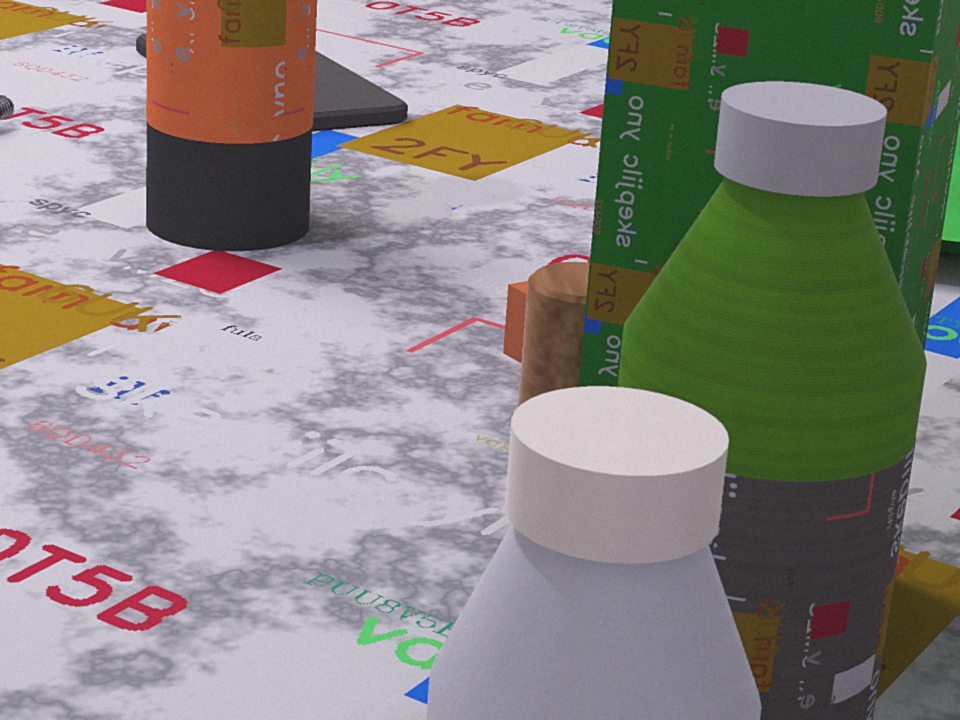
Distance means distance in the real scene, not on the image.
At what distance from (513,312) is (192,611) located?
194 mm

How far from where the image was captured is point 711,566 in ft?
0.97

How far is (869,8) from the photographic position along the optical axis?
43.7 cm

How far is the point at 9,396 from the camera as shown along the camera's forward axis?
62.2 centimetres

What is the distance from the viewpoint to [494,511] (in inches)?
22.51

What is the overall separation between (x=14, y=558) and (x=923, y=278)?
0.768 feet

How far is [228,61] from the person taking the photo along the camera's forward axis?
72.7cm

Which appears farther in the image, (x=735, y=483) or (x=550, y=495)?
(x=735, y=483)

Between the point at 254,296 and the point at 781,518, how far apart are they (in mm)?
358

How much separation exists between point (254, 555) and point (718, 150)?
204 millimetres

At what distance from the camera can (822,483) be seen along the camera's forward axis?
1.254 feet

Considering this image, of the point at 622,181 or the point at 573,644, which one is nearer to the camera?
the point at 573,644

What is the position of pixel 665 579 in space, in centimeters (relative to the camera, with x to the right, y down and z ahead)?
(2.5, 3.0, 28.6)

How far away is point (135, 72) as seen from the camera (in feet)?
3.19

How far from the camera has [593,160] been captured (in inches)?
34.97

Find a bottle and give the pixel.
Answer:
(795, 388)

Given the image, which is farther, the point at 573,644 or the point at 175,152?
the point at 175,152

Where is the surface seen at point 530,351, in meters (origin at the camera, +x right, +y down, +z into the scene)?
(0.013, -0.002, 0.549)
